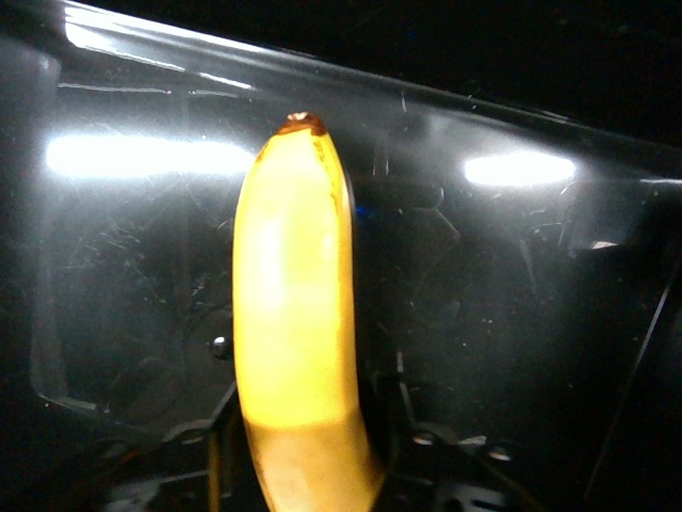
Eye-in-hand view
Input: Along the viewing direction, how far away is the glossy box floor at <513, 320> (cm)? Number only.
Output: 15.0
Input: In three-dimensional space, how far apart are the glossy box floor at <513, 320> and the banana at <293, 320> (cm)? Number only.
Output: 8.4
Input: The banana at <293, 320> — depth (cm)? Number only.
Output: 11.4
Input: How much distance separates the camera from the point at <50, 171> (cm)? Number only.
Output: 15.3
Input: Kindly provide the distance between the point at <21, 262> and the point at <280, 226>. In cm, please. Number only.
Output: 11.8
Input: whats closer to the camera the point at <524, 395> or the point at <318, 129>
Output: point at <318, 129>
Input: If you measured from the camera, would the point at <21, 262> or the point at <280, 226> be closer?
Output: point at <280, 226>
